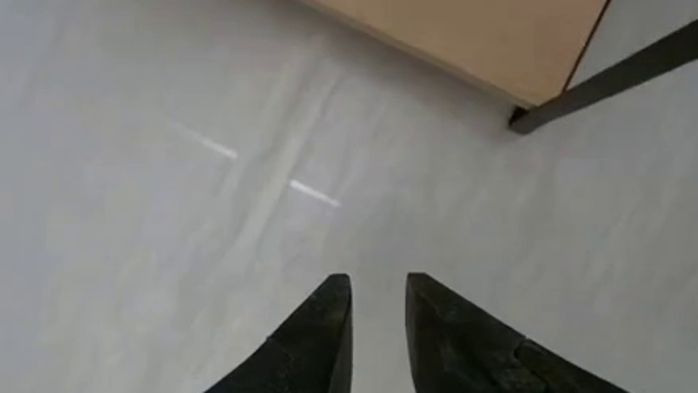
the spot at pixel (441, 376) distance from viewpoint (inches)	3.2
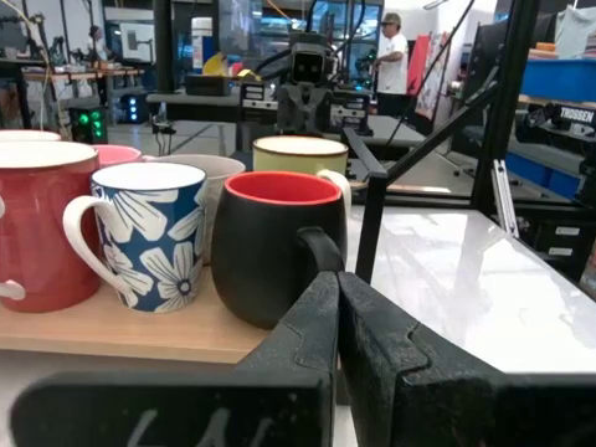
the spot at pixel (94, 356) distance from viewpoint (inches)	13.1
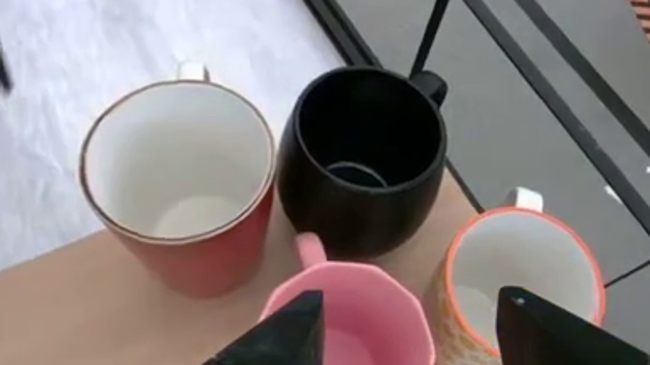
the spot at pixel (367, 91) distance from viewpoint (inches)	13.3
